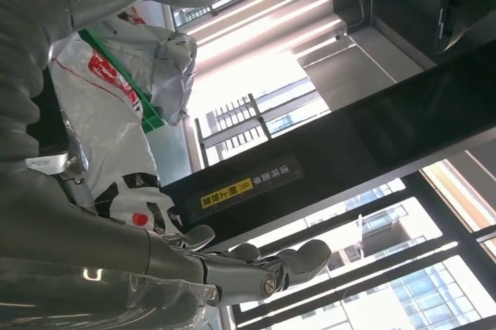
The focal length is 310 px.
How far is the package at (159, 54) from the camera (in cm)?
58.3
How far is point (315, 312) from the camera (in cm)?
287.1
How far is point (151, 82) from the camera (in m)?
0.567
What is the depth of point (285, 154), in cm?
51.0
